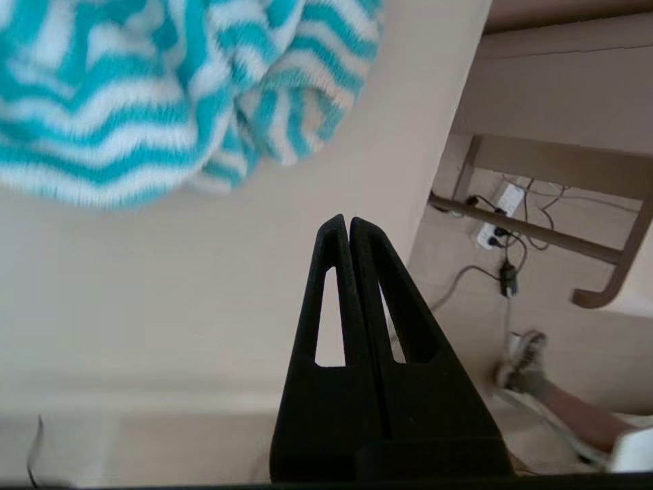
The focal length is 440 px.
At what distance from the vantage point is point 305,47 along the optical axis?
0.22 m

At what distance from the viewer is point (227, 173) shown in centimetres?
22.7

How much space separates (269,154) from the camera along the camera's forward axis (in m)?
0.24

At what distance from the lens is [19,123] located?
0.525ft

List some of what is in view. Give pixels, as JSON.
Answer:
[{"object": "counter", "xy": [88, 286]}, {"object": "towel", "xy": [108, 102]}]

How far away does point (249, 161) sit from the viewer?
23.5 centimetres

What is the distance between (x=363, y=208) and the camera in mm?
275

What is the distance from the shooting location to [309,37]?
22.1cm
